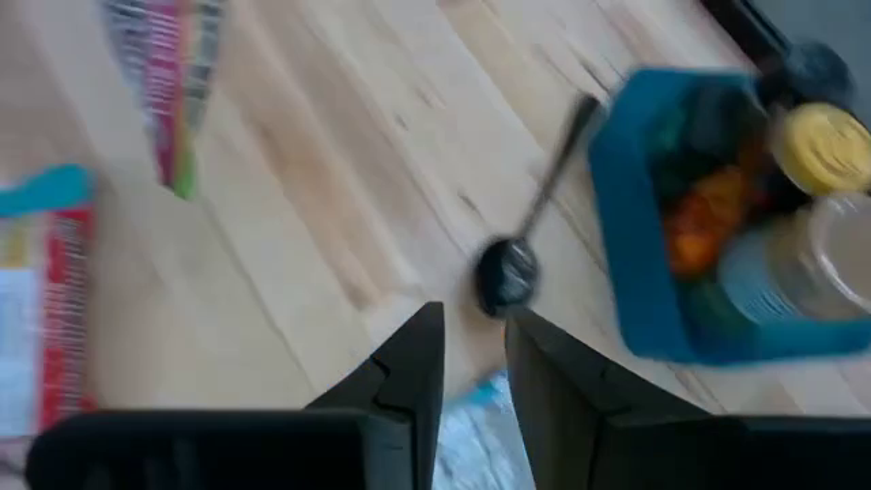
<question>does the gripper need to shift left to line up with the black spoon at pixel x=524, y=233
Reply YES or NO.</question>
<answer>NO</answer>
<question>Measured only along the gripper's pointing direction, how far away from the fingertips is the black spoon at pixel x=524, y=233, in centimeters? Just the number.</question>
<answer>19.4</answer>
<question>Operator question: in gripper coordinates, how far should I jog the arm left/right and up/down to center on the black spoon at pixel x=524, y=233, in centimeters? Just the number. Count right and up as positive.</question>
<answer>(5.1, -4.3)</answer>
